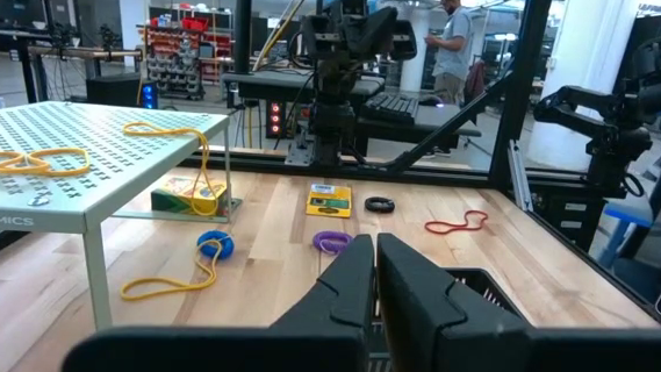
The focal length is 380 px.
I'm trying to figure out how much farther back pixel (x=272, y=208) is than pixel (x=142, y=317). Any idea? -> Approximately 0.8 ft.
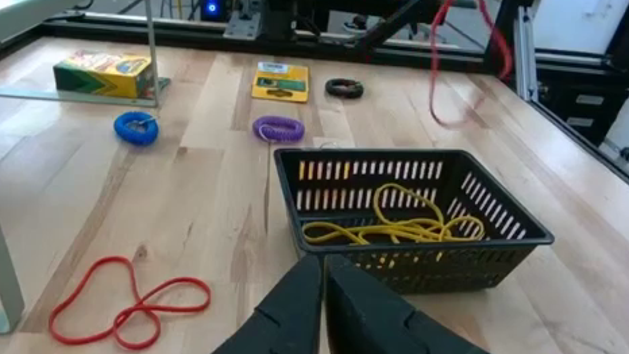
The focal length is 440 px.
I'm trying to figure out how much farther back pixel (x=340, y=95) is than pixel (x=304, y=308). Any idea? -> Approximately 1.7 ft.
